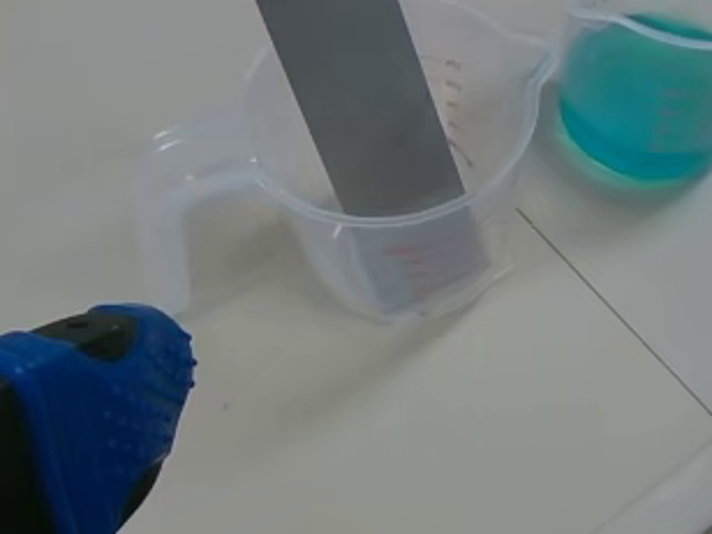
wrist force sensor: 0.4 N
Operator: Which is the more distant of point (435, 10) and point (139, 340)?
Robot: point (435, 10)
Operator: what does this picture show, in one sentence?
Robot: a gripper's view of a clear measuring cup with a flat grey strip in it, next to a container of blue-green liquid.
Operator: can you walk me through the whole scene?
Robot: a clear plastic measuring cup with a handle stands on a pale surface, with a flat grey strip leaning inside it. to its right is another clear container holding teal liquid, partly cut off by the edge of the photo. a blue and black gripper finger with a bumpy tip pokes in at the lower left.
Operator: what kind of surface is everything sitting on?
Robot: a plain whitish tabletop
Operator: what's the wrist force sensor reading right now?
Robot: the wrist force sensor reads 0.4 N.
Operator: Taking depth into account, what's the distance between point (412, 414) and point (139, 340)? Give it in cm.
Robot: 23.1 cm
